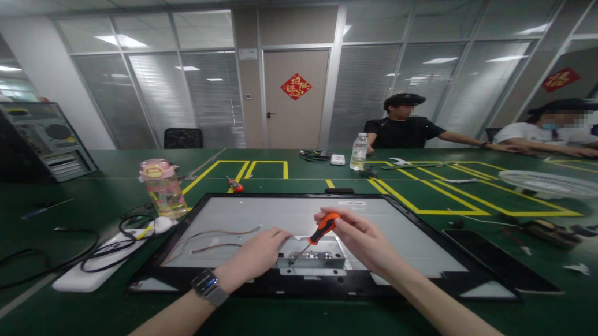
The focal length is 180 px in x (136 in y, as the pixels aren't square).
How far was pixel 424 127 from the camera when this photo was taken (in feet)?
5.557

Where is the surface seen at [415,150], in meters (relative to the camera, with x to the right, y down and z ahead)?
(0.906, -0.188, 1.568)

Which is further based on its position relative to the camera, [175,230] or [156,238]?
[175,230]

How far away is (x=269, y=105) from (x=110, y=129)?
3.268 m

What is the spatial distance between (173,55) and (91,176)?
2.778 metres

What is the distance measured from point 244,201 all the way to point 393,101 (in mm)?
1677

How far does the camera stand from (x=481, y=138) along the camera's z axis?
4.318 meters

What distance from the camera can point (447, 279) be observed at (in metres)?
0.345

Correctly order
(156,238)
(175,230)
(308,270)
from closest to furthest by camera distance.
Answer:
(308,270)
(156,238)
(175,230)

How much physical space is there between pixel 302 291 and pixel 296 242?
10.1cm

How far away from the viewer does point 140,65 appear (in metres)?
2.388

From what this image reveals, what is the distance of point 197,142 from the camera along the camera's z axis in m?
1.783

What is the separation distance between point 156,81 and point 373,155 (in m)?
3.639

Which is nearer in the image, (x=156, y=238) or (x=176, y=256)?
(x=176, y=256)

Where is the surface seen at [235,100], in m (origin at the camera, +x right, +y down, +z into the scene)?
(-1.054, -1.483, 2.803)

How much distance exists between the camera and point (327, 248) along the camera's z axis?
1.192 ft

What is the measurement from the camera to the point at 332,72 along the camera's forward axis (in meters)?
2.708

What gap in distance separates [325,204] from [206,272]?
382mm

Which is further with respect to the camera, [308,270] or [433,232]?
[433,232]

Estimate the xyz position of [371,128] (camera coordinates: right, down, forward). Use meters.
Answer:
(0.605, -0.450, 1.639)

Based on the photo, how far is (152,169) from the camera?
36.0cm

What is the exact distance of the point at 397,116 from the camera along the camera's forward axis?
1.665 m

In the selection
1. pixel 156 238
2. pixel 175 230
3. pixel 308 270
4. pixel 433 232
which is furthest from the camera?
pixel 433 232
